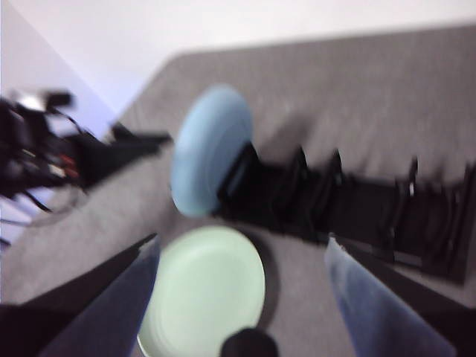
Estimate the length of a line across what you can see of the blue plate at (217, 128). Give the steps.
Real size ≈ 17.9 cm
Edge pixels: (178, 209), (237, 92)
Size in pixels = √((237 − 178)² + (209 − 92)²) = 131 px
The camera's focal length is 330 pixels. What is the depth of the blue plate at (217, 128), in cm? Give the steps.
Depth = focal length × real size / size in pixels = 330 × 17.9 / 131 = 45.1 cm
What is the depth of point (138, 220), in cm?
63.8
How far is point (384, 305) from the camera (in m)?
0.090
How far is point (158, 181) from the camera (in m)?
0.682
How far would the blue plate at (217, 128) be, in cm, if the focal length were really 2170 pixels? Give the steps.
Depth = focal length × real size / size in pixels = 2170 × 17.9 / 131 = 296.5 cm
